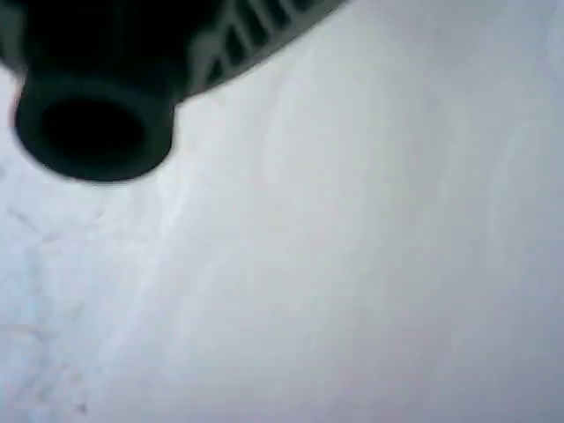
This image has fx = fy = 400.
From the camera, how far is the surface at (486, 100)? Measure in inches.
9.2 inches
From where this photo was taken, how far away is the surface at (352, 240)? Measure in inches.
10.0 inches
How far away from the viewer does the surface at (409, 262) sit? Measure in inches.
10.1 inches
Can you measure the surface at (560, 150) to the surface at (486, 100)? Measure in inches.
2.2 inches
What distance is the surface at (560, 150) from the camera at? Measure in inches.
9.4 inches
